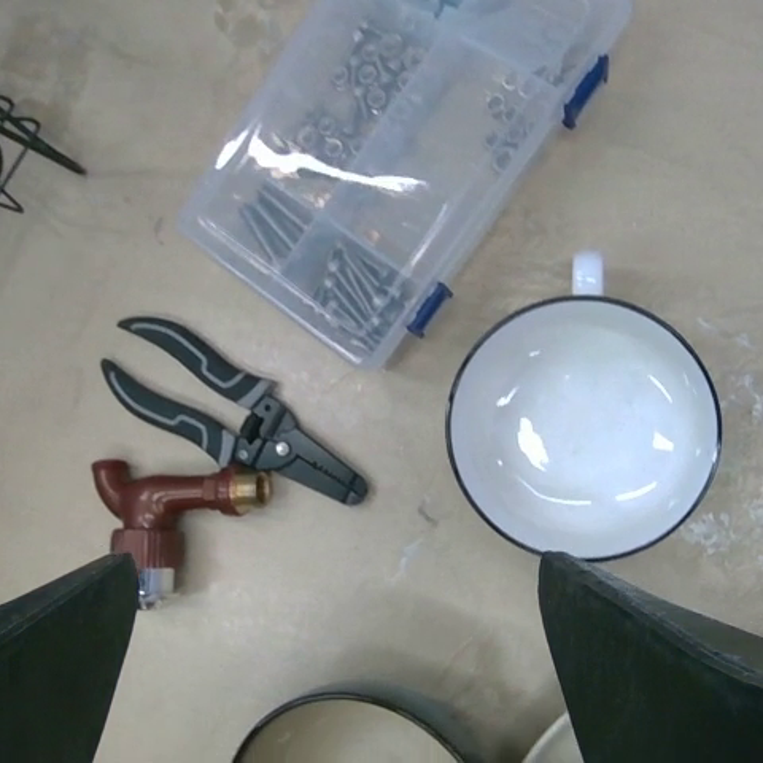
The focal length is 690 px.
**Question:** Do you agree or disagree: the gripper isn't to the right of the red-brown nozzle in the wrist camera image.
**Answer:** disagree

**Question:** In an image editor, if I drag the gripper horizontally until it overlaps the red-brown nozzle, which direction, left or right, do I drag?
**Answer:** left

